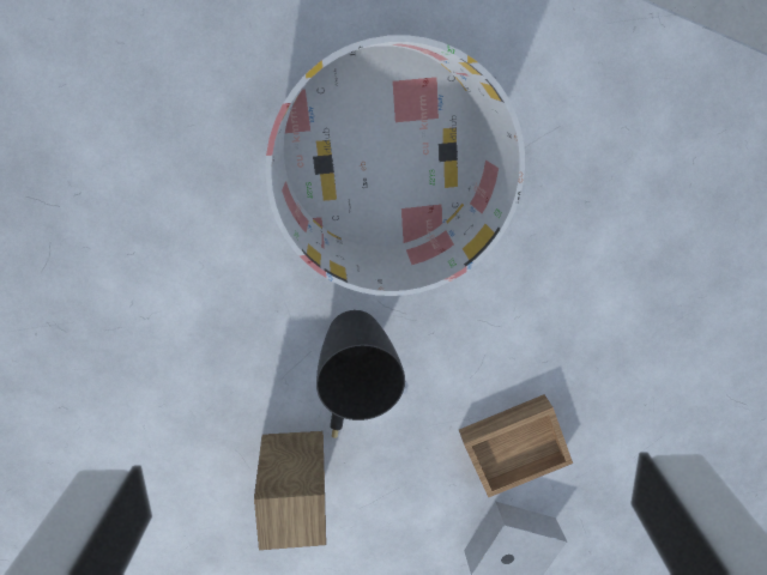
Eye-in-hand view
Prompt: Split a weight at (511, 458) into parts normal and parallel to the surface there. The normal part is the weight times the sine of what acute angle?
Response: ~90°

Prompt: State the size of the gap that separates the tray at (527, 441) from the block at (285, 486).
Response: ~12 centimetres

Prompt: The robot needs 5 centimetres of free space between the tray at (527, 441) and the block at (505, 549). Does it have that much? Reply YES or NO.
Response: NO

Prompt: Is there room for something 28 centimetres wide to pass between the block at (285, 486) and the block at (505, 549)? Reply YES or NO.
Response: NO

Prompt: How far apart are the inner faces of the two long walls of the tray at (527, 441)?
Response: ~6 centimetres

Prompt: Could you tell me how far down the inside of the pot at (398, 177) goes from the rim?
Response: ~8 centimetres

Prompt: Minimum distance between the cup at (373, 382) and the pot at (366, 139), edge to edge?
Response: ~4 centimetres

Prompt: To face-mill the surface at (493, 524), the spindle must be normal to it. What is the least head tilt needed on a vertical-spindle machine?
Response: ~90°

